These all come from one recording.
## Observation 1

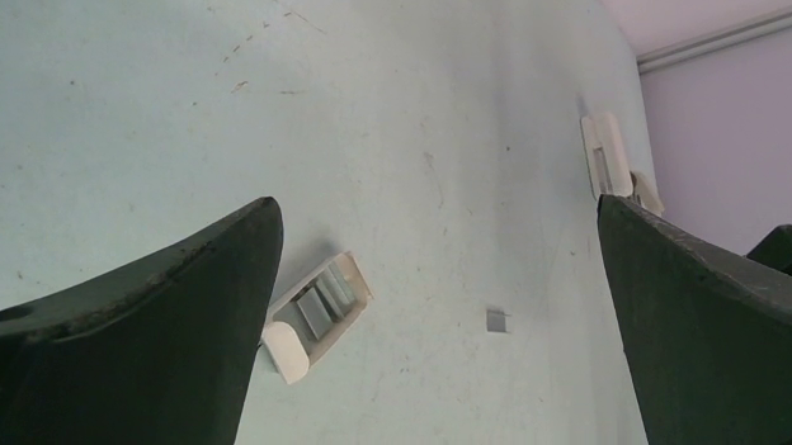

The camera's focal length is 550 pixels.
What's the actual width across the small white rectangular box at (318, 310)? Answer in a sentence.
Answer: I'd put it at 3 centimetres.
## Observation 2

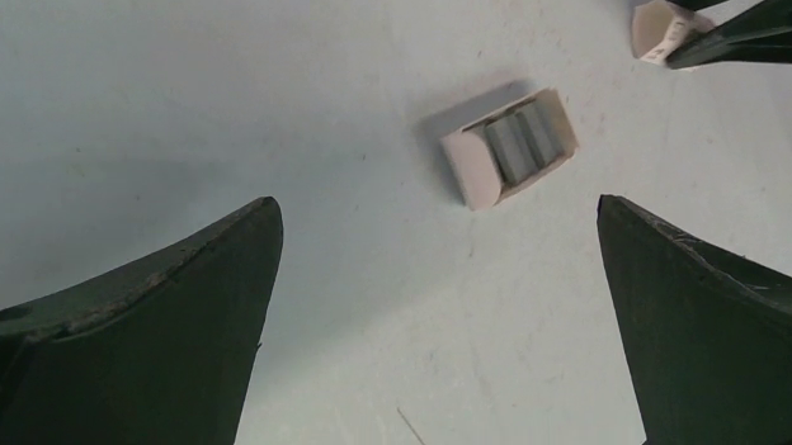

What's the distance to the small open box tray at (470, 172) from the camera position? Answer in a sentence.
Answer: The small open box tray at (470, 172) sits about 20 centimetres away.
